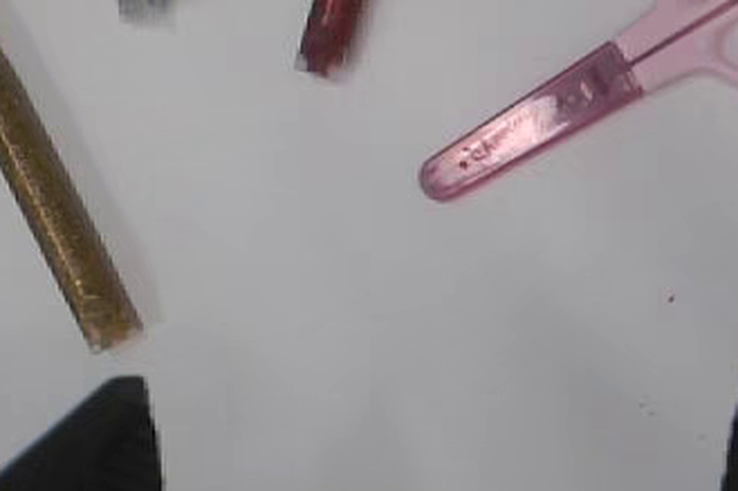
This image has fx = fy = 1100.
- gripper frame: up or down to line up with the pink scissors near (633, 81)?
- You'd move down.
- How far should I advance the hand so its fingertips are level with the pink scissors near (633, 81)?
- Looks like 194mm.
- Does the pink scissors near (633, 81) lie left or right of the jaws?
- Confirmed: right.
